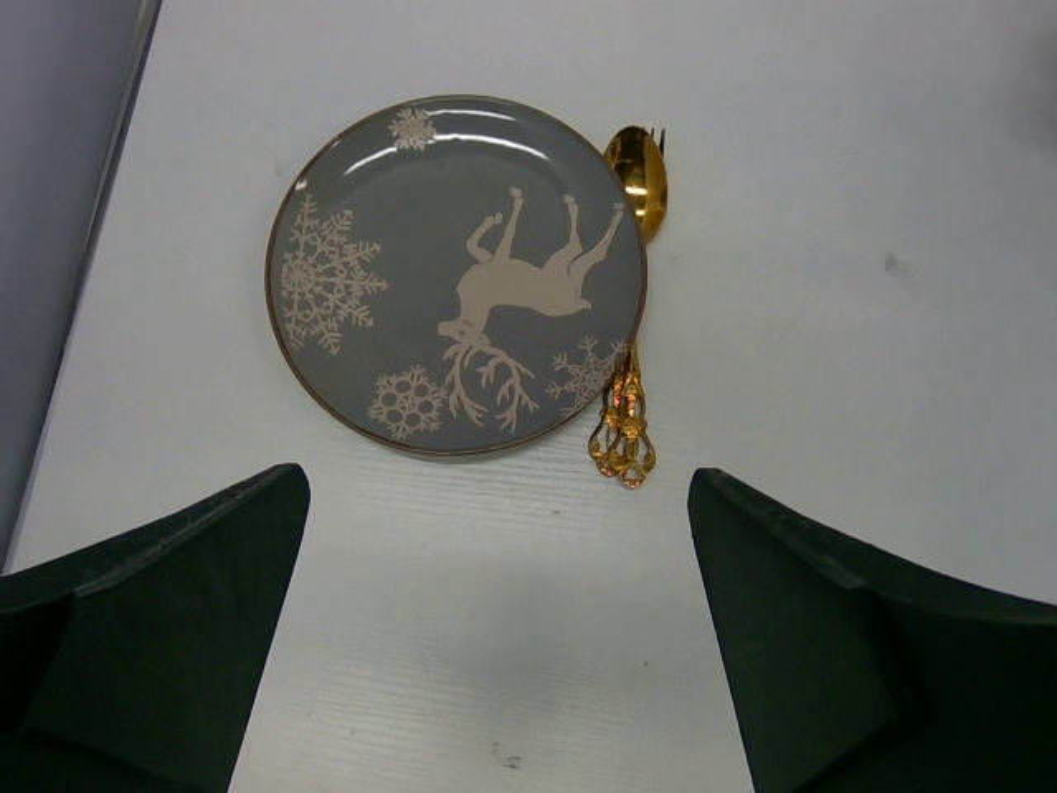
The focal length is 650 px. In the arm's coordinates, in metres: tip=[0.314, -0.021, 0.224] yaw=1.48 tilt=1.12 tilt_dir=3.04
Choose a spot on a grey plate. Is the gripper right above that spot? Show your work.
Grey plate: at (453, 271)
Spot straight below the gripper: (503, 526)
Error right in the image ~ -0.031 m
Error up in the image ~ 0.144 m
Image right, in the arm's axes = (cos(yaw), sin(yaw)) = (cos(1.48), sin(1.48)) = (0.091, 0.996)
Image up, in the arm's axes = (-sin(yaw), cos(yaw)) = (-0.996, 0.091)
Move = error right * image right + error up * image up = -0.031 * (0.091, 0.996) + 0.144 * (-0.996, 0.091) = (-0.146, -0.018) m
Goal = tip + move = (0.314, -0.021) + (-0.146, -0.018) = (0.168, -0.039) m
Distance to move = sqrt((-0.146)**2 + (-0.018)**2) = 0.147 m
Lined up (within 0.02 m)? 0.147 >= 0.02, so no
